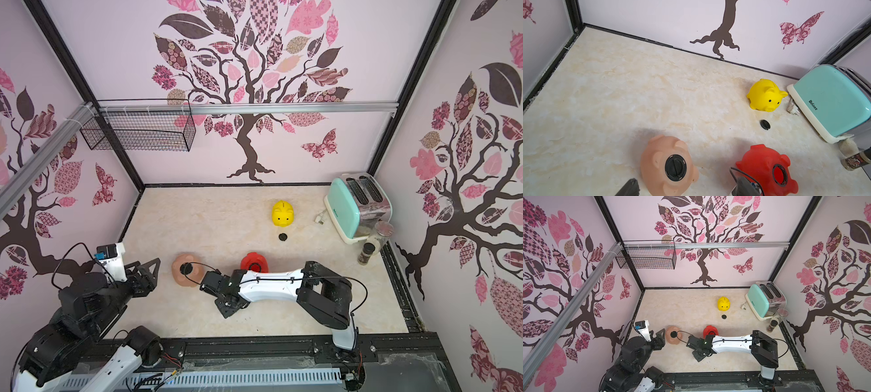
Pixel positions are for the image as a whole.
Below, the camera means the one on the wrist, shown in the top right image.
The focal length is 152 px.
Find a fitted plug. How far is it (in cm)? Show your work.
Pixel: (675, 167)
Endpoints: (664, 166), (687, 169)
Apparent size = sqrt((687 - 664)**2 + (169 - 166)**2) = 23 px
Physical size ~ 4.3 cm
Distance from the camera = focal length * physical size / apparent size = 152 * 4.3 / 23 = 28.4 cm
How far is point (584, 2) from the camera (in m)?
0.556
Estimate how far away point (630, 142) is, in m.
0.381
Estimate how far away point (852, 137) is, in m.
0.601
